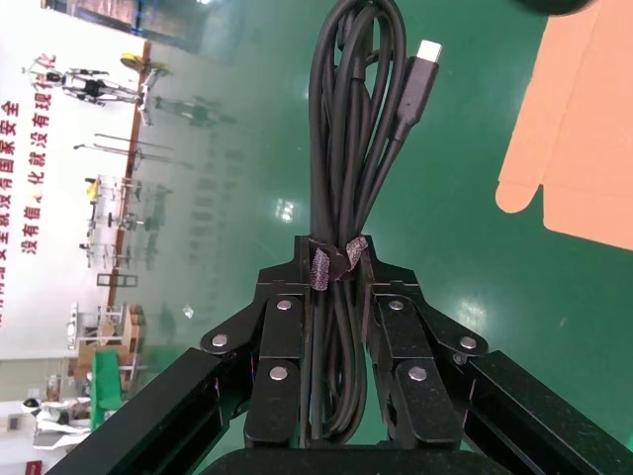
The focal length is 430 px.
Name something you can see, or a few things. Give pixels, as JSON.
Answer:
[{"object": "data cable", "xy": [353, 149]}]

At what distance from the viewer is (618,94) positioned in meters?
0.44

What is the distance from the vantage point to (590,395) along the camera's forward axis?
0.44 meters

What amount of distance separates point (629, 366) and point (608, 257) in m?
0.11

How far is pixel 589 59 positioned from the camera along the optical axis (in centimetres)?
46.7

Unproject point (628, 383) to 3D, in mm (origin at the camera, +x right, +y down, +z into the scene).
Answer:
(297, 139, 409)

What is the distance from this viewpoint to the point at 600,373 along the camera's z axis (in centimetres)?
43.1

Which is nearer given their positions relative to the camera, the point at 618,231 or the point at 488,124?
the point at 618,231

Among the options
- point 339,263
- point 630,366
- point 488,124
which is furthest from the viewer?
point 488,124

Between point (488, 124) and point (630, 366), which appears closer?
point (630, 366)

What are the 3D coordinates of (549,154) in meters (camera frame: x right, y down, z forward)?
(0.265, -0.094, 0.493)

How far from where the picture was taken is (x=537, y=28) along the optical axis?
1.700ft

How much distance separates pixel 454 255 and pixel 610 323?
0.21 m

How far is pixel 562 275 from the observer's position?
47.2cm

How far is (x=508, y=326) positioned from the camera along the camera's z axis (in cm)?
52.0

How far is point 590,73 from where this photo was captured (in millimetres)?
465

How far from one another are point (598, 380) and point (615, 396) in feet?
0.06

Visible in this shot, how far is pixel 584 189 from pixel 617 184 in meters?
0.03
